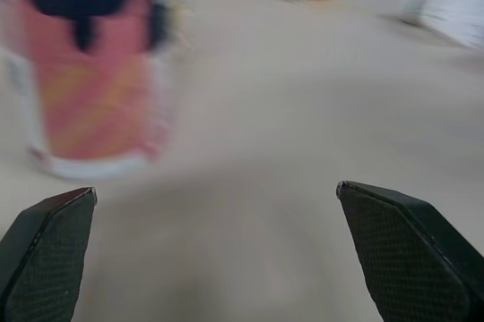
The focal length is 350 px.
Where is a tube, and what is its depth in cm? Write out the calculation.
Pixel: (86, 61)
Endpoints: (10, 66), (168, 66)
Size in the image = 168 - 10 = 158 px
Real size ≈ 5.8 cm
Depth = focal length × real size / size in the image = 350 × 5.8 / 158 = 12.8 cm
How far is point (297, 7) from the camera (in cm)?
39.3
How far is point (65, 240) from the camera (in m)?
0.079
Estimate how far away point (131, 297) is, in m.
0.107
